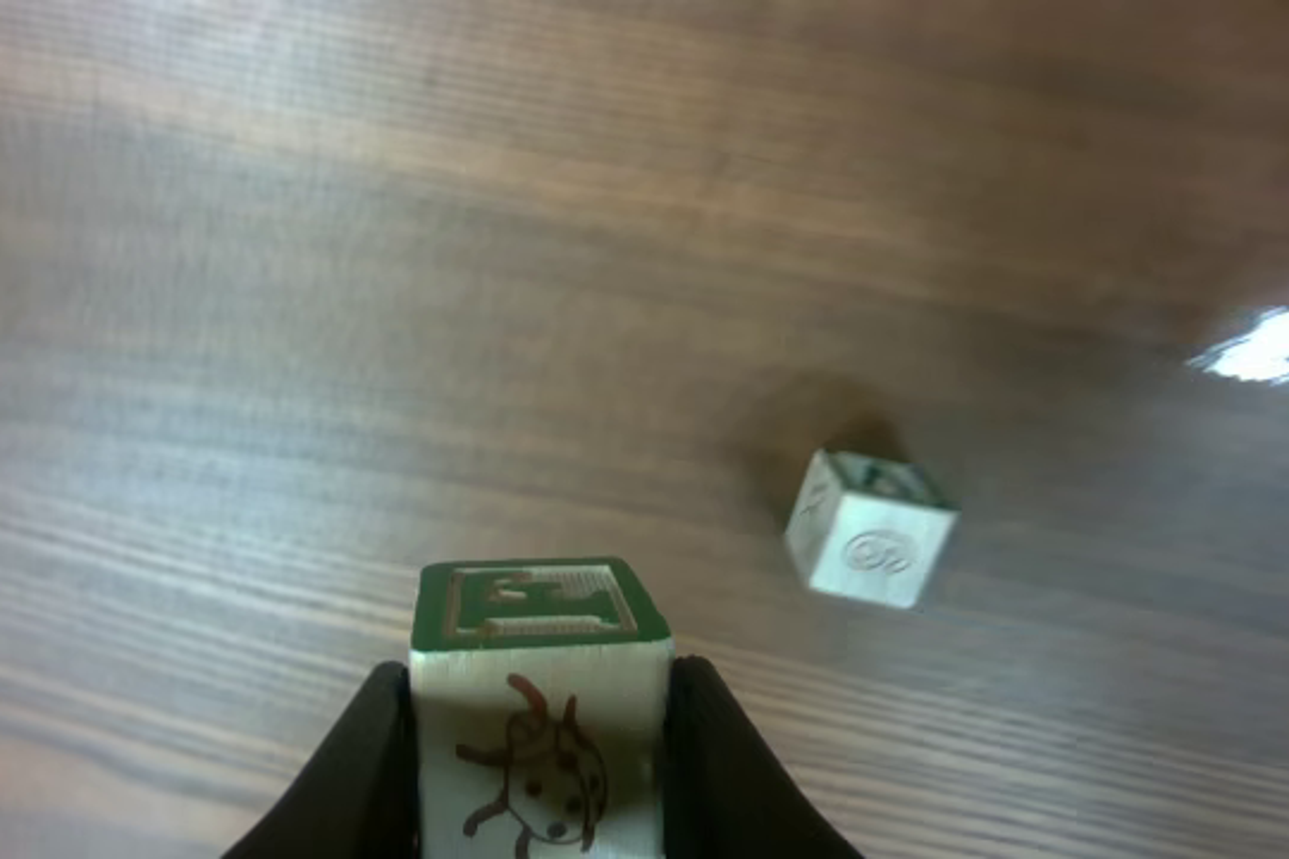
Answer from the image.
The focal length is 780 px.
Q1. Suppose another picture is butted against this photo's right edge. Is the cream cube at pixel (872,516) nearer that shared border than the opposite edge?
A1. yes

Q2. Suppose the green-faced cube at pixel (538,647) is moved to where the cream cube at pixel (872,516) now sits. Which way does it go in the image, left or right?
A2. right

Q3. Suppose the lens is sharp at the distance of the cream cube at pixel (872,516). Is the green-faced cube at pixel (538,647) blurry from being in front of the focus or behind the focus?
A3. in front of the focus

